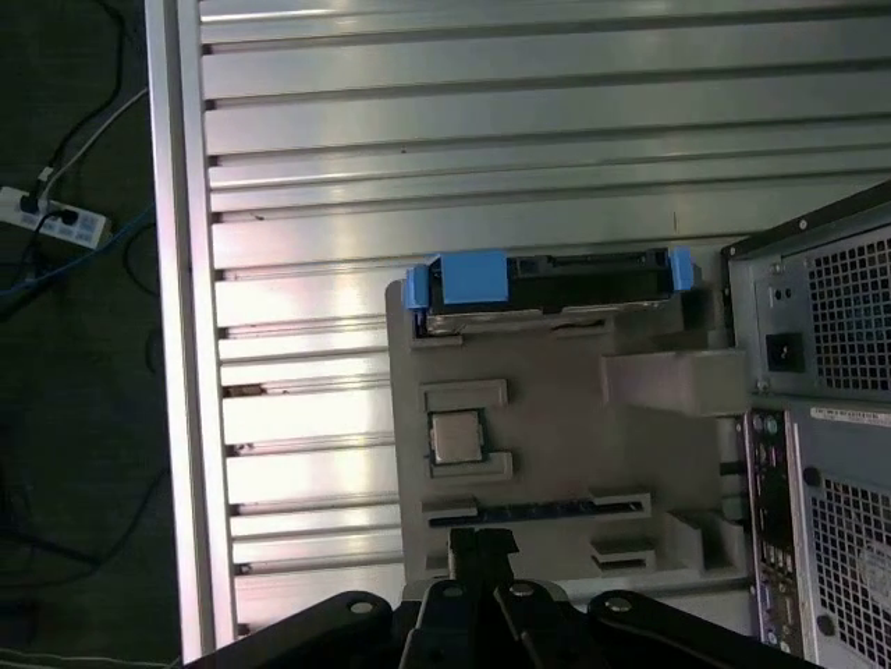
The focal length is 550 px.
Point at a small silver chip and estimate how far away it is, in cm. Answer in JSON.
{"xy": [455, 435], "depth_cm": 35.9}
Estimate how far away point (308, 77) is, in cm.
38.6
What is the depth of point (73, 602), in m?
1.166
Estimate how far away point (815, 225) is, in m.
0.291
